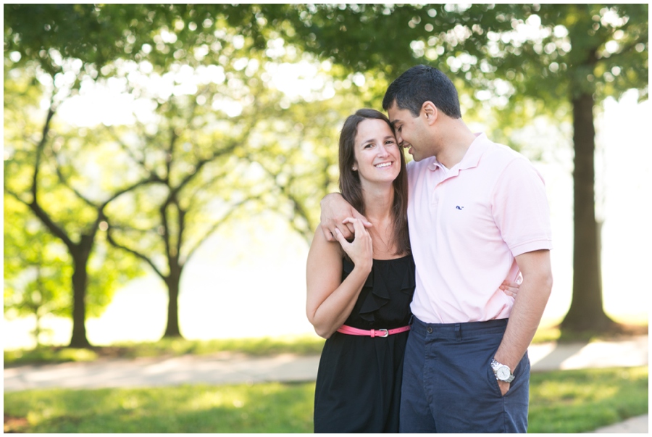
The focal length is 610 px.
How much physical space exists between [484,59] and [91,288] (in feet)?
47.9

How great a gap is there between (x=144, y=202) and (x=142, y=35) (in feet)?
35.2

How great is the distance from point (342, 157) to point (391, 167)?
30 cm

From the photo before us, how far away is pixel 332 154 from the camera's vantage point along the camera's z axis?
53.9 ft

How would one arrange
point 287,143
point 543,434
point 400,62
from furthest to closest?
1. point 287,143
2. point 400,62
3. point 543,434

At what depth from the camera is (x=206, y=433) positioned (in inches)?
230

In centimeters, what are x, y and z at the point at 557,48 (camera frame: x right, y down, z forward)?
(341, -250, 901)

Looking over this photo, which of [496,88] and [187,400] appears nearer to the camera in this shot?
[187,400]

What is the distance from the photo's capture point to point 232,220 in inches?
698

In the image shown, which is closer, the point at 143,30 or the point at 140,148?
the point at 143,30

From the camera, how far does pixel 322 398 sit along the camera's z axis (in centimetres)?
329

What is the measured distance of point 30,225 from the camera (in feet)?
56.2

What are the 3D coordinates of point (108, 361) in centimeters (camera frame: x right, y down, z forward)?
(-422, 278, 1185)

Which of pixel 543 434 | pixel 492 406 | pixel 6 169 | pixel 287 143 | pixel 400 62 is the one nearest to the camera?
pixel 492 406

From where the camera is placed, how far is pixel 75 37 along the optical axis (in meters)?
6.25

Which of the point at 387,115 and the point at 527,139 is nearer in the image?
the point at 387,115

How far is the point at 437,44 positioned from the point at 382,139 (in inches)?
194

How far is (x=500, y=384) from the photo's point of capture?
2824mm

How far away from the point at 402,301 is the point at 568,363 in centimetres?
726

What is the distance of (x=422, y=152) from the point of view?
10.3ft

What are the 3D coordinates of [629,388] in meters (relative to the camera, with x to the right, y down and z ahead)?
(3.55, 1.98, 7.13)

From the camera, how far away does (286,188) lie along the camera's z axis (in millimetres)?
16672

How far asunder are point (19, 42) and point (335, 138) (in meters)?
9.85
